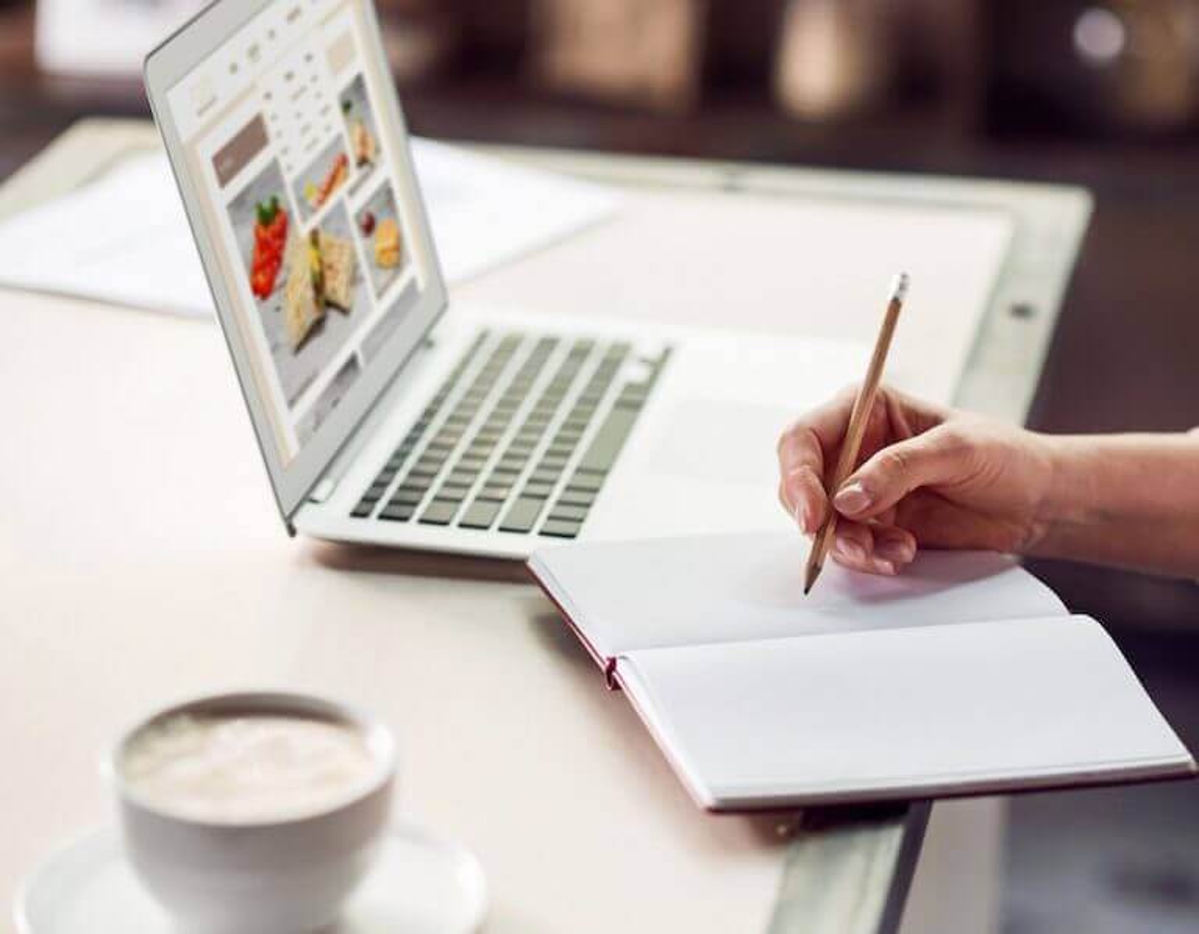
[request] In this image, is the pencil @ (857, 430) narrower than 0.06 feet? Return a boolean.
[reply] True
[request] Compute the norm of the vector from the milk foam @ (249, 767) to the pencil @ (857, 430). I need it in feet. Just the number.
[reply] 1.3
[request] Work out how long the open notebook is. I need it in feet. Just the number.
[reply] 1.0
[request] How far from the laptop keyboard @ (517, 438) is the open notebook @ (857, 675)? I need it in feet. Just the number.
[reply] 1.0
